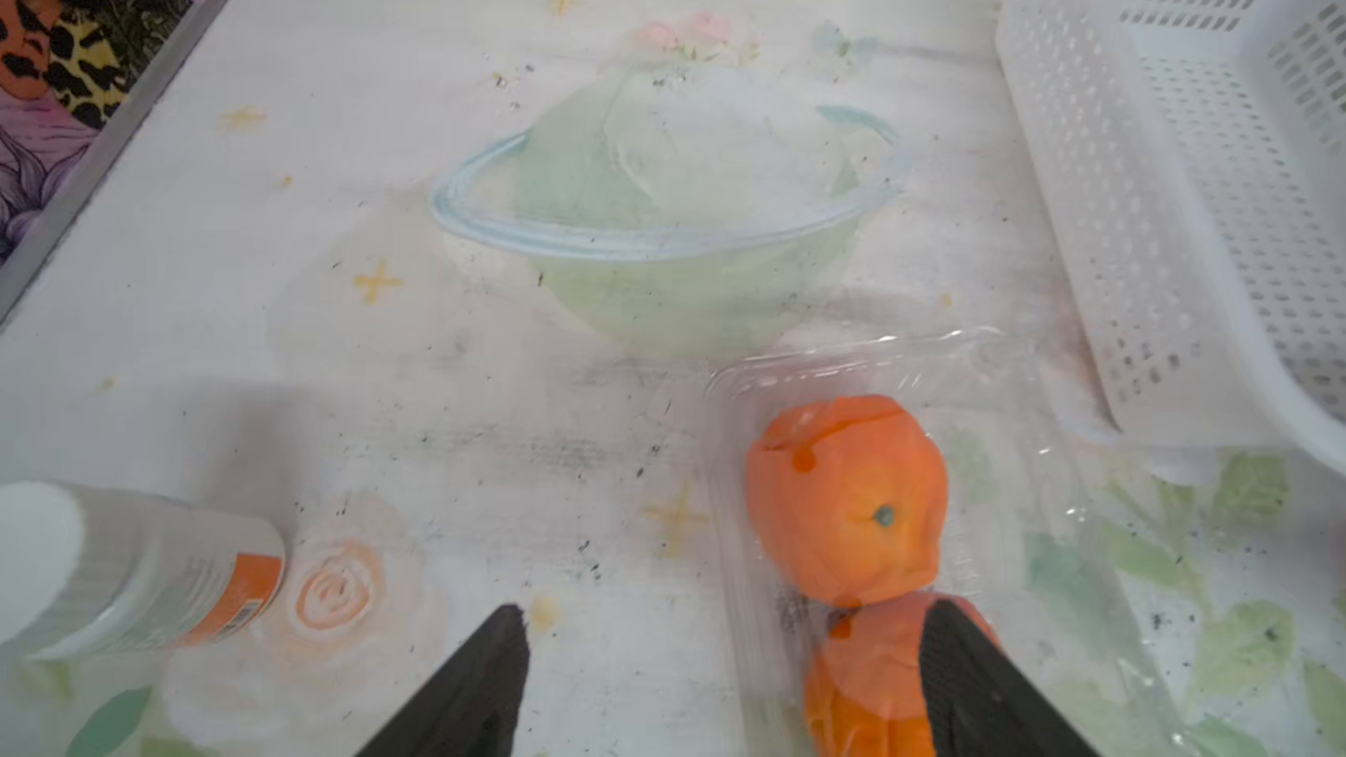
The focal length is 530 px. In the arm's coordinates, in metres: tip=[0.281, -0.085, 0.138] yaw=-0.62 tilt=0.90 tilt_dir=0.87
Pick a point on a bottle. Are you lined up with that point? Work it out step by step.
Bottle: at (117, 569)
Where the gripper would land if it went straight down: (700, 615)
Gap right in the image: about -0.154 m
Gap up in the image: about 0.012 m
Image right, in the arm's axes = (cos(yaw), sin(yaw)) = (cos(-0.62), sin(-0.62)) = (0.814, -0.581)
Image up, in the arm's axes = (-sin(yaw), cos(yaw)) = (0.581, 0.814)
Move = gap right * image right + gap up * image up = -0.154 * (0.814, -0.581) + 0.012 * (0.581, 0.814) = (-0.118, 0.099) m
Goal = tip + move = (0.281, -0.085) + (-0.118, 0.099) = (0.163, 0.014) m
Length of the move = sqrt((-0.118)^2 + 0.099^2) = 0.154 m
Lined up (within 0.02 m)? 0.154 >= 0.02, so no
